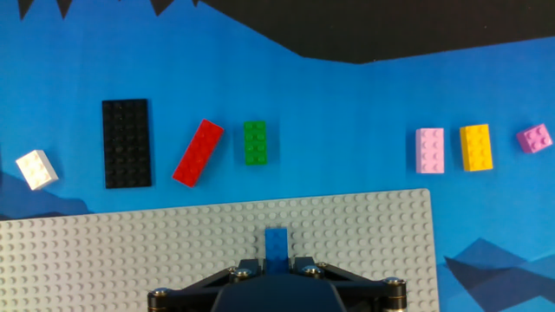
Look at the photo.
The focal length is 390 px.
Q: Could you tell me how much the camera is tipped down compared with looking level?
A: 88 degrees
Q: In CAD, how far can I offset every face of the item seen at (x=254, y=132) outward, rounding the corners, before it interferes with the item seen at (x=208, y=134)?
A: 1.5 centimeters
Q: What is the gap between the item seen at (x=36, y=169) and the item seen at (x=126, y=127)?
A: 3.4 centimeters
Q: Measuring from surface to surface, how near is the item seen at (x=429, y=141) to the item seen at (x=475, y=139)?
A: 1.4 centimeters
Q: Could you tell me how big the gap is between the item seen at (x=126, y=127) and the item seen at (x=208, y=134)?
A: 1.8 centimeters
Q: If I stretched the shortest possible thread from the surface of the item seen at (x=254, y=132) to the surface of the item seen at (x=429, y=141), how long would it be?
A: 10.9 centimeters
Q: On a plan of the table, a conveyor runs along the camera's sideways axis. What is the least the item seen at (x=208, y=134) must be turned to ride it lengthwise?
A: 63 degrees
